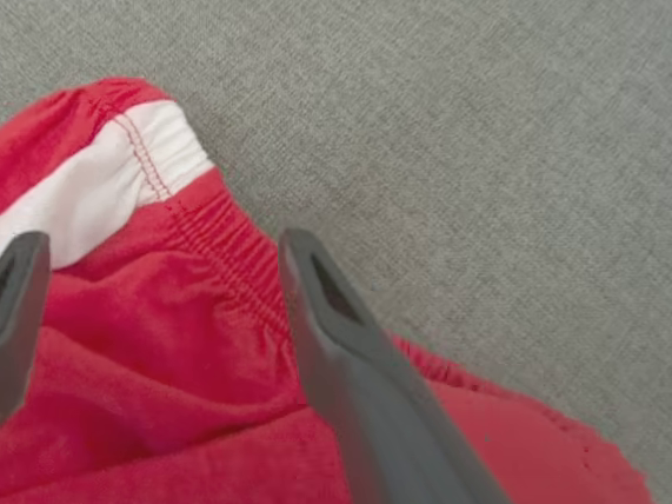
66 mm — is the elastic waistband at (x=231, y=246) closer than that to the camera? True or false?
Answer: False.
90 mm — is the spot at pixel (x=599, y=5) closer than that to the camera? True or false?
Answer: False.
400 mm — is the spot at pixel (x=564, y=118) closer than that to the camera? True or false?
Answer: True.
